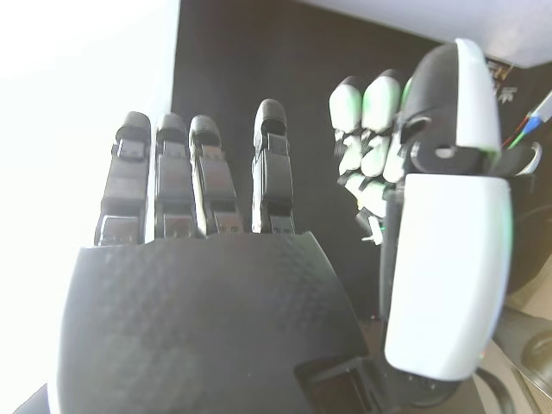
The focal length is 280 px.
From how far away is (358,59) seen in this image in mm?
778

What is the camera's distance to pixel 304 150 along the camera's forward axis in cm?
91.6

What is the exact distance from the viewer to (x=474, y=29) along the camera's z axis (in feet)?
1.680

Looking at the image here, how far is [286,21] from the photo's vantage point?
2.465 feet

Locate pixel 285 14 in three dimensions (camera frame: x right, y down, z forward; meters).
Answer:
(0.024, -0.580, 0.743)

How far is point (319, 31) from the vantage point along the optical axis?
0.750 meters

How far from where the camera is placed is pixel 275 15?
74.5 cm

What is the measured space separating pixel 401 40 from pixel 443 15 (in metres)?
0.291

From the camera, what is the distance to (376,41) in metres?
0.756

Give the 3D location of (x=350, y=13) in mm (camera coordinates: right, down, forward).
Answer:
(181, -518, 658)

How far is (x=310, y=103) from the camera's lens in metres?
0.848

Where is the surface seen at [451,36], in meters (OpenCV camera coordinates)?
(0.390, -0.416, 0.586)

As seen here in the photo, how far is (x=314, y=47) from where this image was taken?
77.4 centimetres
